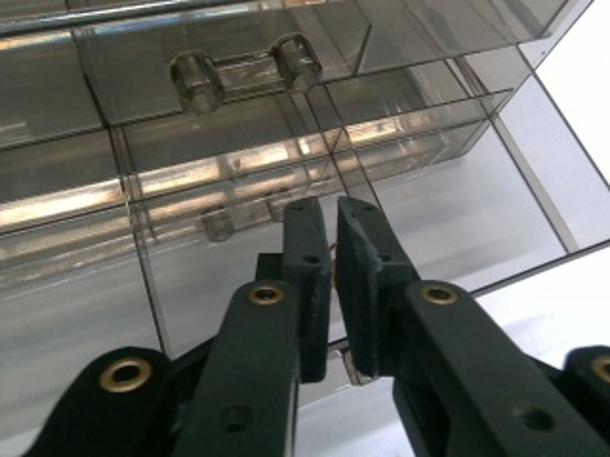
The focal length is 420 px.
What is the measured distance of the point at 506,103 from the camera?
0.160 metres

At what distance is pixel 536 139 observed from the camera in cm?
15.5

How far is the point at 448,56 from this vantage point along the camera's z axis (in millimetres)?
134

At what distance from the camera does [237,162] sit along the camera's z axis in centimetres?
14.3

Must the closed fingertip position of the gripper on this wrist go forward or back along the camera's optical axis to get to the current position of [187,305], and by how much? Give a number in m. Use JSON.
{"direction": "forward", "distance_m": 0.044}

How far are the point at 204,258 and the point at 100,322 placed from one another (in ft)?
0.147

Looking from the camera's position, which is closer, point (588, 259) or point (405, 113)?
point (405, 113)

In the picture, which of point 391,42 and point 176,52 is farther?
point 391,42

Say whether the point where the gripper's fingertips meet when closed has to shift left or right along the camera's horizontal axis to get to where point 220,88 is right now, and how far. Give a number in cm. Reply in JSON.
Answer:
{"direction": "left", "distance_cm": 2.8}

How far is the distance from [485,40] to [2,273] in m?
0.185

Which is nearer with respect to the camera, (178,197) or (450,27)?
(450,27)

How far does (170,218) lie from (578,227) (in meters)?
0.147

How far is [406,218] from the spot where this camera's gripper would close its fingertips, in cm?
8.5

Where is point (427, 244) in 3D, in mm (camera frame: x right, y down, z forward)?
(54, 7, 184)

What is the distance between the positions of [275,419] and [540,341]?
0.537ft

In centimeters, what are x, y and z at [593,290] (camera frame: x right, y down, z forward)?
(13.1, 2.8, 18.8)

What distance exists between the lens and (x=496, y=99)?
159mm

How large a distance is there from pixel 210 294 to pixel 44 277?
0.205 feet

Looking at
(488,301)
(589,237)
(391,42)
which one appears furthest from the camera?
(488,301)

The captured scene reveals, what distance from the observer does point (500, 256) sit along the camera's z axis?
7.40 inches

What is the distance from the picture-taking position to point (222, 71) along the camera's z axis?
0.098m

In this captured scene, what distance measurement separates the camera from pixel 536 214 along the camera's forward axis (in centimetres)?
19.9

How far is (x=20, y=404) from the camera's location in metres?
0.137

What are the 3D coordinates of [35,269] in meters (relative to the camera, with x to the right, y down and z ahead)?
(-0.102, 0.015, 0.153)

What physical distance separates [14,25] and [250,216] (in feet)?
0.330

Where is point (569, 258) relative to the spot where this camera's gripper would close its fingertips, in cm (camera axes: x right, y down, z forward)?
(6.9, 0.1, 0.7)

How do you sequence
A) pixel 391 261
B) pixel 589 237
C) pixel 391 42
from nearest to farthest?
1. pixel 391 261
2. pixel 391 42
3. pixel 589 237
